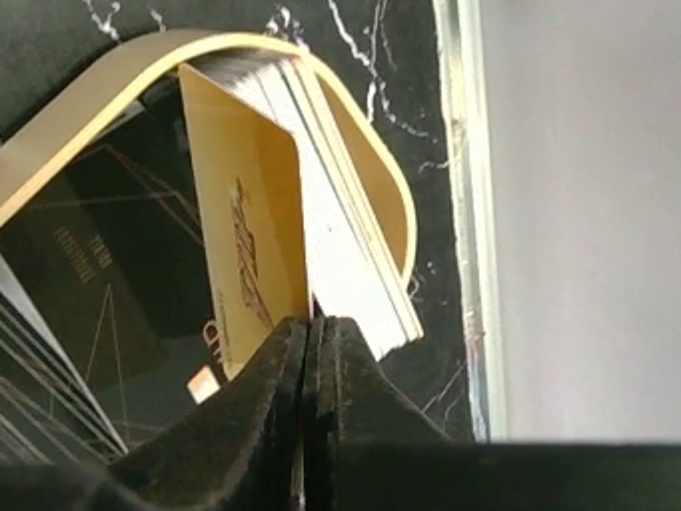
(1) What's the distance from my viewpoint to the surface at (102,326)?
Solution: About 7.9 inches from the camera.
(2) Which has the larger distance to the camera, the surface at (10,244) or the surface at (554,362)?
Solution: The surface at (554,362), it's more distant.
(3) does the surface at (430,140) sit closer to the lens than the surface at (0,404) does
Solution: No
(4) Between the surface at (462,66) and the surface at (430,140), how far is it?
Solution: Best guess: 1.2 inches.
